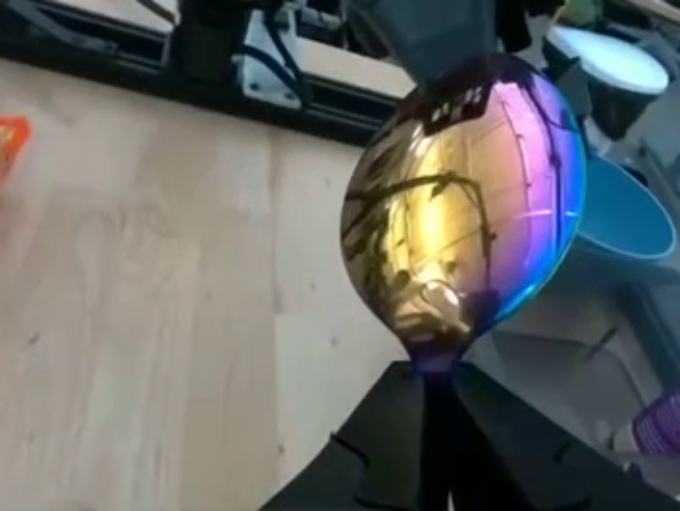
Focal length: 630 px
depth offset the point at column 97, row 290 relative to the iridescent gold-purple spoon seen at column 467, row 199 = 9.8 inches
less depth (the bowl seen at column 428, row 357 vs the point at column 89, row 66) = The bowl seen at column 428, row 357
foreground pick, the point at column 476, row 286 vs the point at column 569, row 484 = The point at column 569, row 484
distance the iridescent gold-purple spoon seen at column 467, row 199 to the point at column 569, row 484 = 2.1 inches
